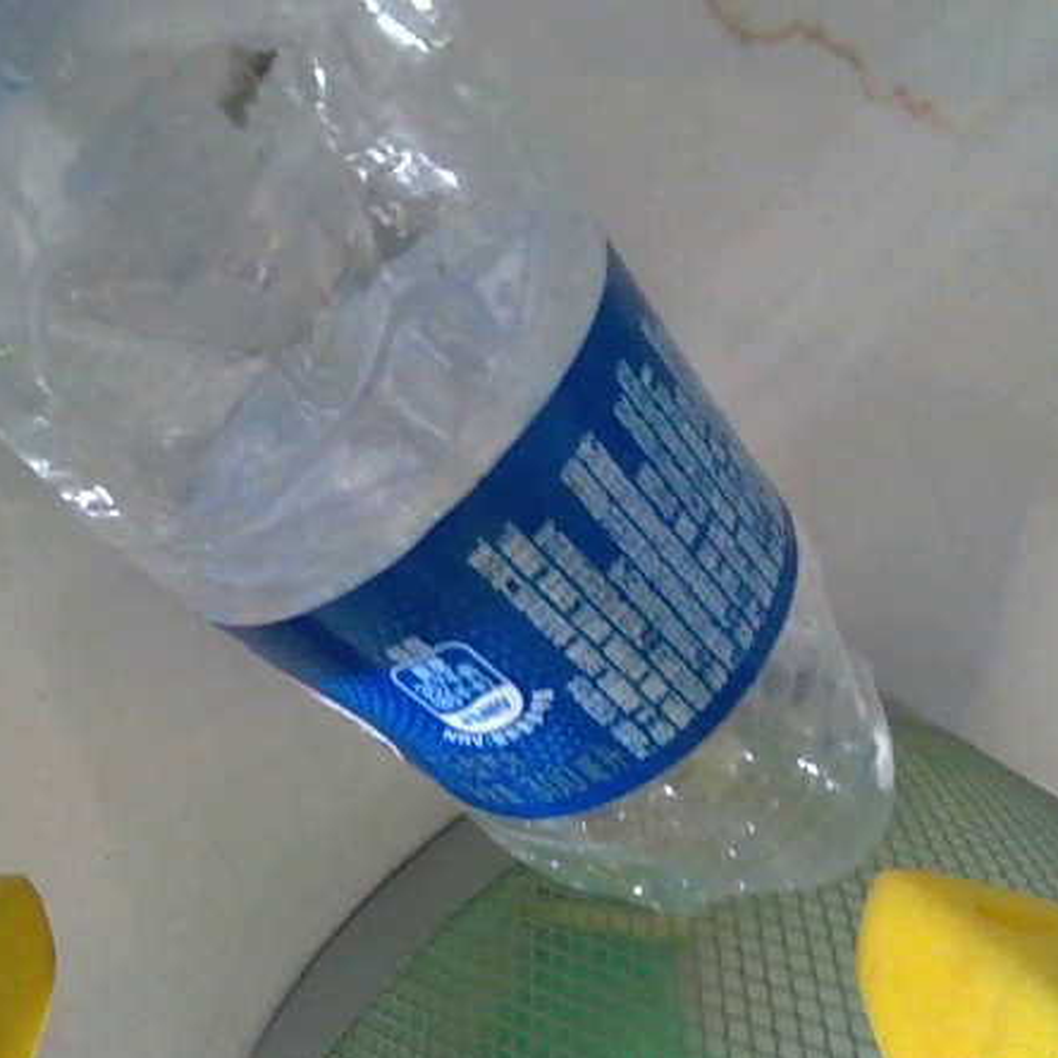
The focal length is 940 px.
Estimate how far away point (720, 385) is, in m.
0.15
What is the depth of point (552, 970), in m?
0.15
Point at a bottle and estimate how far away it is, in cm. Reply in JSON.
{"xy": [543, 586], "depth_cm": 8.2}
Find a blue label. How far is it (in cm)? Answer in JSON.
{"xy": [591, 610], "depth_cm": 8.5}
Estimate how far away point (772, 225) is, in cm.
14.4
